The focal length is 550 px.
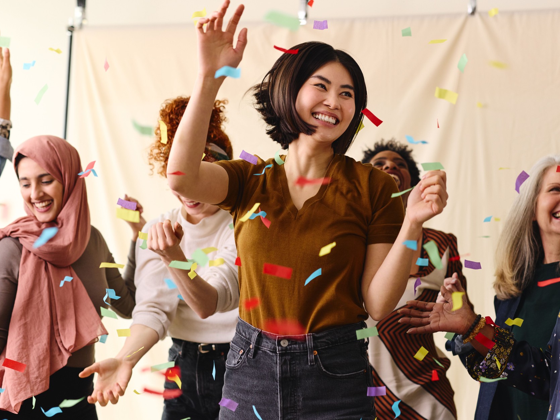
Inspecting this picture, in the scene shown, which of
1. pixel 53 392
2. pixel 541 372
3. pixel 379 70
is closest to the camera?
pixel 541 372

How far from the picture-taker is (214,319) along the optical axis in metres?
1.79

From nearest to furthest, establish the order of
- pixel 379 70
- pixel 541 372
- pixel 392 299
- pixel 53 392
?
pixel 392 299, pixel 541 372, pixel 53 392, pixel 379 70

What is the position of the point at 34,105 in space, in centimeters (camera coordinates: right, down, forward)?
(-136, -58, 304)

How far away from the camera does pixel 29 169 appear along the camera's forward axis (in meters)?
1.85

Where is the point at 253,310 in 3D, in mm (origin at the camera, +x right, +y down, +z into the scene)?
(-53, 200, 1082)

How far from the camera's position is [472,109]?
8.84 ft

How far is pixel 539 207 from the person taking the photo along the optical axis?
1.81 metres

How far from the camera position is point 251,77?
2.85 m

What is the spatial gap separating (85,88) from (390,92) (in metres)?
1.60

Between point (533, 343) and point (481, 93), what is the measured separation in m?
1.43

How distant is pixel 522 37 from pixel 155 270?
6.75 feet

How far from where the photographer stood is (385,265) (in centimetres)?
101

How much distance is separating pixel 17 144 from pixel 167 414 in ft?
6.36

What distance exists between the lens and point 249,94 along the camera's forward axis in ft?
9.29

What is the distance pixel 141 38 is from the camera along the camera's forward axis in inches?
115

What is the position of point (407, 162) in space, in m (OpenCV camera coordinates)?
(0.56, -0.21, 2.42)

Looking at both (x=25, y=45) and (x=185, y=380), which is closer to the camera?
(x=185, y=380)

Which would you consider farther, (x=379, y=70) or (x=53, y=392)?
(x=379, y=70)

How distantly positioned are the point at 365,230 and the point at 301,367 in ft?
0.95

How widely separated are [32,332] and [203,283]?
0.79 m

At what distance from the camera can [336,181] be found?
1104 millimetres
